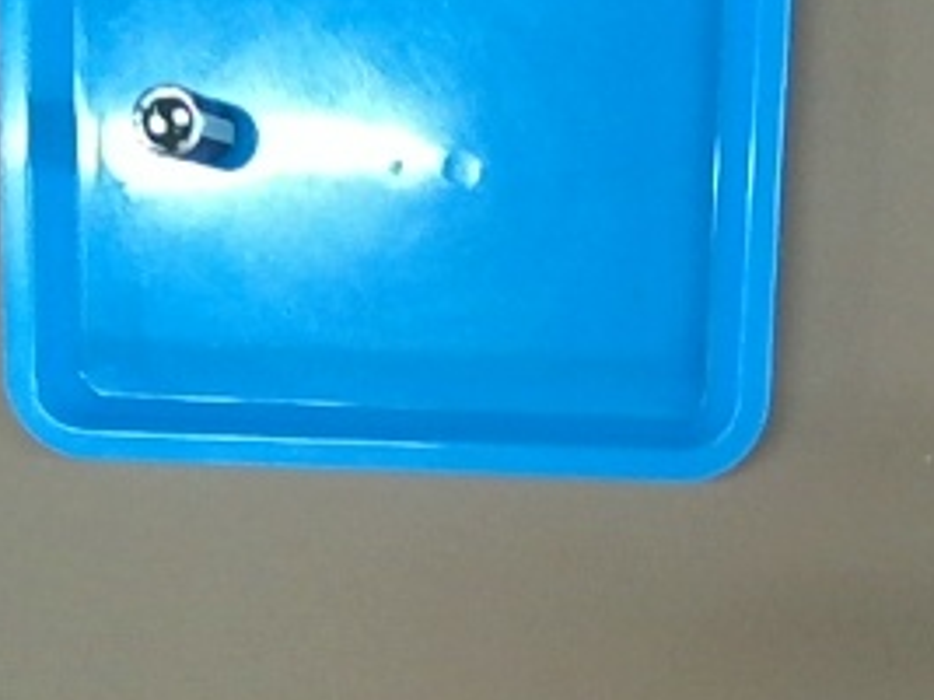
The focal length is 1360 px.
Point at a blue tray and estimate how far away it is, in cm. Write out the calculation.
Location: (393, 127)
Edge pixels: (1, 139), (777, 165)
Apparent size = √((777 − 1)² + (165 − 139)²) = 776 px
Real size ≈ 33.2 cm
Depth = focal length × real size ÷ apparent size = 1360 × 33.2 ÷ 776 = 58.2 cm
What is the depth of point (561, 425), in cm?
61.0
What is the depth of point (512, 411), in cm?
61.4
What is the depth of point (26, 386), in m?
0.592
